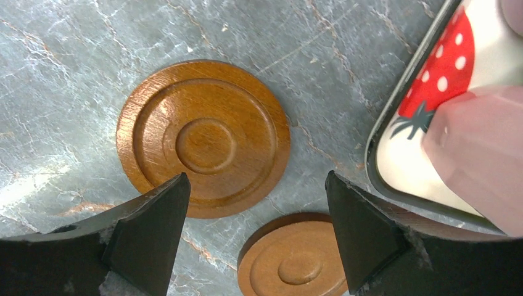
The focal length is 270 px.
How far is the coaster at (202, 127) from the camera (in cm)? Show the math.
Actual span ≈ 10.8 cm
Opposite edges: (128, 98), (281, 177)
Span in pixels = √((281 - 128)² + (177 - 98)²) = 172 px
Depth = focal length · actual span / span in pixels = 270 · 10.8 / 172 = 17.0 cm
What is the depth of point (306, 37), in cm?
16.2
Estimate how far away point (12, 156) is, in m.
0.169
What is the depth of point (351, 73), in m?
0.174
